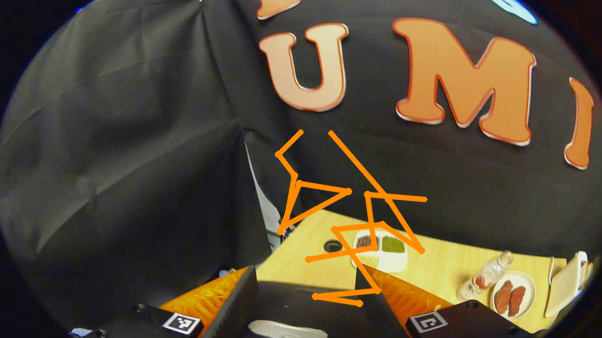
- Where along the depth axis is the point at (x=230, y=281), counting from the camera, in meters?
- 0.115 meters.
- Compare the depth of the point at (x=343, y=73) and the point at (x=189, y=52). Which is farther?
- The point at (x=189, y=52).
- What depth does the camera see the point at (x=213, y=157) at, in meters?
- 0.801 meters.
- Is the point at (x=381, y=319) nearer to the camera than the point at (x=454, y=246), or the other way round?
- The point at (x=381, y=319).
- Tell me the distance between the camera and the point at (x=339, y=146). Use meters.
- 0.644 meters.
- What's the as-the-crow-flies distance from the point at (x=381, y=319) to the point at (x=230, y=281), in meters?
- 0.098 meters.
